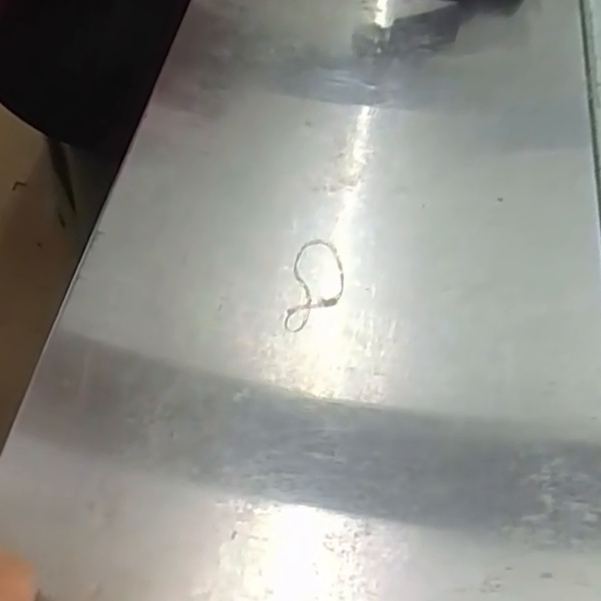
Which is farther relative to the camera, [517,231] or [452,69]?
[452,69]

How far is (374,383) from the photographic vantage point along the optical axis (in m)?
0.335

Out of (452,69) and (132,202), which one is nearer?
(132,202)

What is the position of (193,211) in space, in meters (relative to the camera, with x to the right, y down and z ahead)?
(-0.066, -0.055, 0.394)

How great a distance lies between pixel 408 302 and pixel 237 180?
136 millimetres

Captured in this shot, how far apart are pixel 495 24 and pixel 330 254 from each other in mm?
297

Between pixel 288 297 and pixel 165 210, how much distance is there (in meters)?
0.099

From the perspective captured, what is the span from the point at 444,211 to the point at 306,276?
0.098 m

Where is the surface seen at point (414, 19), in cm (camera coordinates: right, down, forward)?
(10.0, -24.8, 58.6)

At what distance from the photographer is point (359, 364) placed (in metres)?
0.340

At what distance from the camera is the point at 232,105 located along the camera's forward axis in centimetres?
44.6

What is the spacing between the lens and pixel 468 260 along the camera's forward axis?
0.378m

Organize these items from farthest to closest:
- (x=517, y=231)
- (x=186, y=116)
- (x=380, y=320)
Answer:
(x=186, y=116) > (x=517, y=231) > (x=380, y=320)

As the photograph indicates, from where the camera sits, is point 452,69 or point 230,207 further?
point 452,69

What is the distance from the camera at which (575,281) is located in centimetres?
36.7

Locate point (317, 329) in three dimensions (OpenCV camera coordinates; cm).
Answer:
(0.9, 1.6, 35.1)

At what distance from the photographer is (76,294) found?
1.158ft

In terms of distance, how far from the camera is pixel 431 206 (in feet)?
1.303

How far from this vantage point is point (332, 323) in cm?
35.3

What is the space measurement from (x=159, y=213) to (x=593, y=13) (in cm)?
37.0

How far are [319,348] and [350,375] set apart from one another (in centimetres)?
2.2

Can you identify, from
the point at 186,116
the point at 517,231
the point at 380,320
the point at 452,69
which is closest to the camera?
the point at 380,320

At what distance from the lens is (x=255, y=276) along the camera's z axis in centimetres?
36.7
